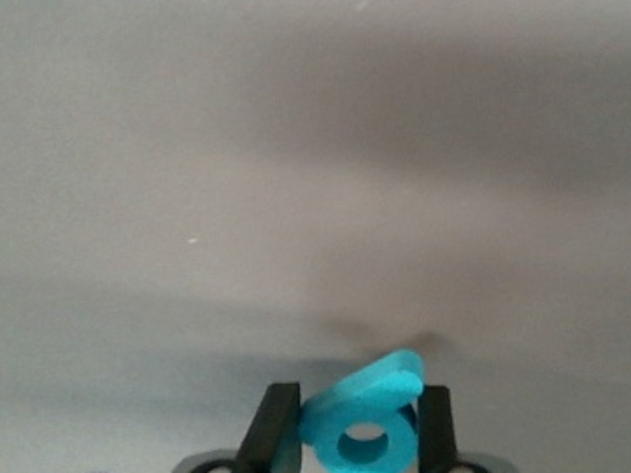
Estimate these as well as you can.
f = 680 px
The spot at [158, 449] from the spot at [127, 312], distance?
a: 0.012 m
b: 0.018 m
c: 0.043 m
d: 0.028 m

c

The spot at [142, 393] to the spot at [156, 419], how far?

0.009 m.

How much farther from the camera is the spot at [158, 449] than the spot at [205, 226]?
a: 0.032 m
b: 0.058 m

a

I need the depth offset of the spot at [127, 312] relative to the spot at [528, 177], please.

0.030 m.

What's the distance from my viewpoint to the spot at [156, 419]?
a: 0.130 m
b: 0.089 m
c: 0.060 m
d: 0.191 m

d

Tell me how far it is between the spot at [205, 226] and the spot at [528, 177].
a: 0.075 m
b: 0.036 m
c: 0.159 m

a

please estimate depth for the spot at [142, 393]
a: 0.188 m
b: 0.024 m
c: 0.095 m
d: 0.048 m

a

